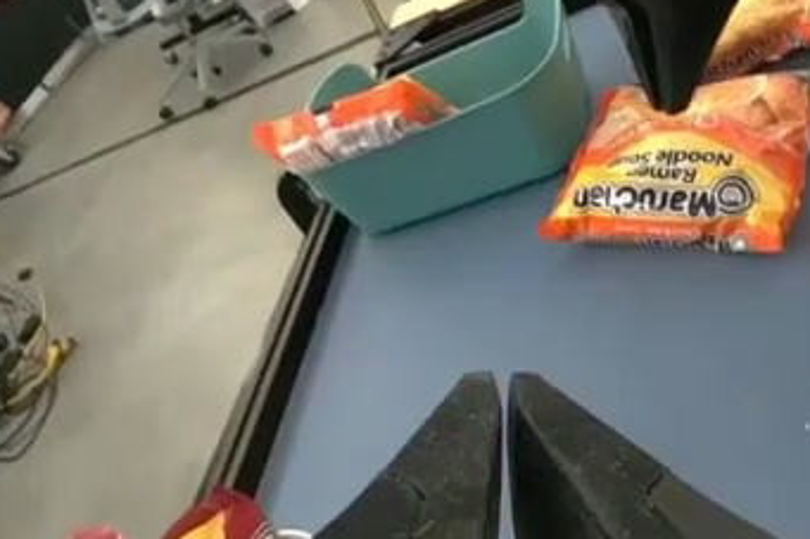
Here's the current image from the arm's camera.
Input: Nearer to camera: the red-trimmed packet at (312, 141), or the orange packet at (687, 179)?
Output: orange packet
